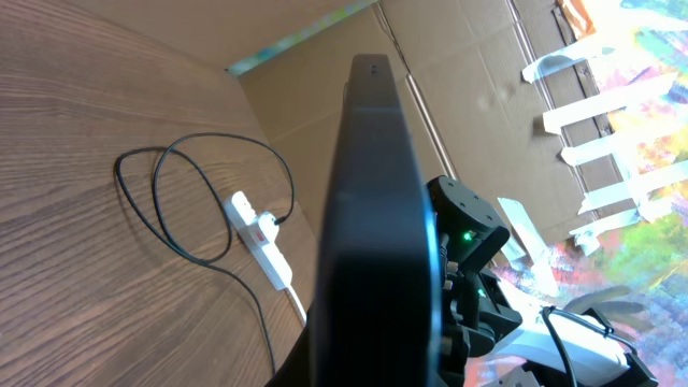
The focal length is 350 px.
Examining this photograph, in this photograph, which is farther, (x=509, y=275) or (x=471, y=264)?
(x=509, y=275)

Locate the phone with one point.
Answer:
(375, 215)

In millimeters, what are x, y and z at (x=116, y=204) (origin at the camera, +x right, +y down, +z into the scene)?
(-268, 13, 407)

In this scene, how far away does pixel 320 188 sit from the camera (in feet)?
3.420

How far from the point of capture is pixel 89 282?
335 millimetres

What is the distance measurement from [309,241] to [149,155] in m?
0.549

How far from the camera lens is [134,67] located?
55.8cm

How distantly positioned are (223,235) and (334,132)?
526 millimetres

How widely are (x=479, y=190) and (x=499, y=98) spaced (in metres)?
0.254

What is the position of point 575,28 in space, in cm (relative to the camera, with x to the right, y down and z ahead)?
(59.1, -42.5, 88.5)

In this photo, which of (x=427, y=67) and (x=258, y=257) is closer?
(x=258, y=257)

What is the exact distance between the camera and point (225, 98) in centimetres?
86.5

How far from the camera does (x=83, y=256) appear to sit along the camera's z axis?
1.117ft

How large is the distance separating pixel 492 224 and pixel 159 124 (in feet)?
1.714

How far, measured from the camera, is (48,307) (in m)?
0.293

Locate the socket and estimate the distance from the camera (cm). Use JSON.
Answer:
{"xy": [258, 232], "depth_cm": 63.2}

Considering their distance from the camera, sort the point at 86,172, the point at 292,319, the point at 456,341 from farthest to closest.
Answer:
1. the point at 292,319
2. the point at 86,172
3. the point at 456,341

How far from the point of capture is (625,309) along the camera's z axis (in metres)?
0.982

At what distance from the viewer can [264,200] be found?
81.8 cm

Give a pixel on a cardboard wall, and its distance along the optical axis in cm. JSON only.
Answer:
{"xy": [452, 97], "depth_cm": 94.6}
